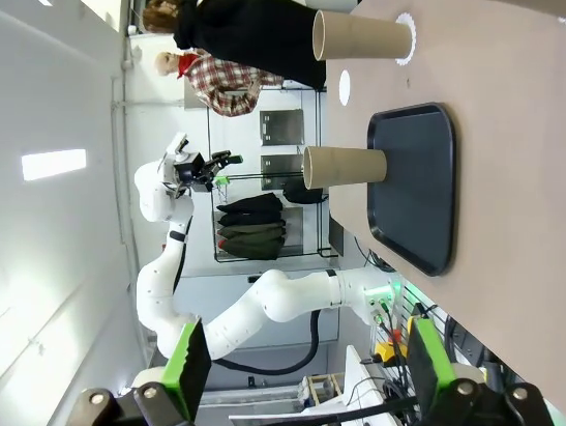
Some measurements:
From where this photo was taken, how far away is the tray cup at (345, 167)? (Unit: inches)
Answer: Around 27 in.
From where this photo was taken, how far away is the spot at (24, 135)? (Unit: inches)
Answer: Around 87 in.
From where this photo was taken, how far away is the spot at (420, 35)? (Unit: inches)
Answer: Around 22 in.
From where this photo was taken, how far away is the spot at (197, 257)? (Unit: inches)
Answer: Around 176 in.
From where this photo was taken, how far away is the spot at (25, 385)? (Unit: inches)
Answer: Around 75 in.
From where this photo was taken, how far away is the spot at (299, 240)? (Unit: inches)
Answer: Around 176 in.
